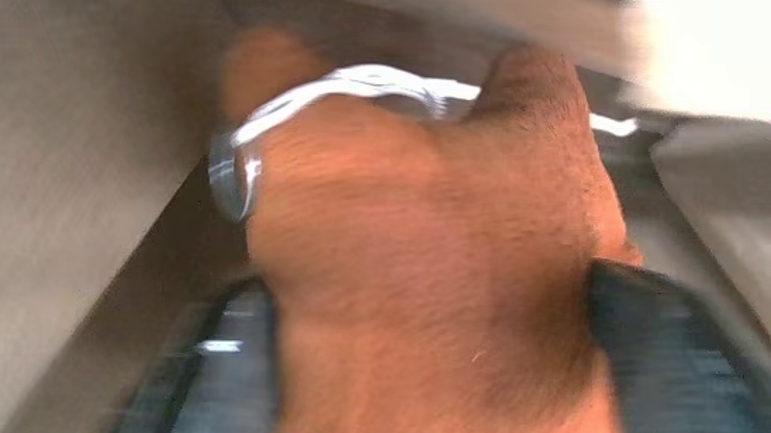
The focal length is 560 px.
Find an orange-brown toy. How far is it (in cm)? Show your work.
Position in the image: (422, 250)
Opposite edges: (276, 298), (587, 274)
Size in the image = √((587 − 276)² + (298 − 274)²) = 312 px
Physical size ≈ 5.7 cm
Distance from the camera = focal length × physical size ÷ size in the image = 560 × 5.7 ÷ 312 = 10.2 cm
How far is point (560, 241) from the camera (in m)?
0.10
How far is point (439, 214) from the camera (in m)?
0.10
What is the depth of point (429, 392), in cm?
9.3
